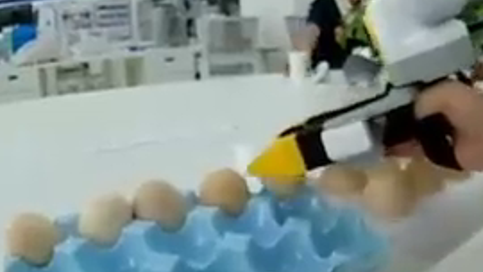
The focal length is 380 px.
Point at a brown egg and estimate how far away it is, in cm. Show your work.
Location: (224, 190)
Edge pixels: (205, 181), (247, 200)
Apparent size = sqrt((247 - 205)^2 + (200 - 181)^2) = 46 px
True size: about 3.6 cm
Distance = focal length * true size / apparent size = 380 * 3.6 / 46 = 29.7 cm
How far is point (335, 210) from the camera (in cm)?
27.5
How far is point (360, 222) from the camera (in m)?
0.251
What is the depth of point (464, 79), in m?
0.247
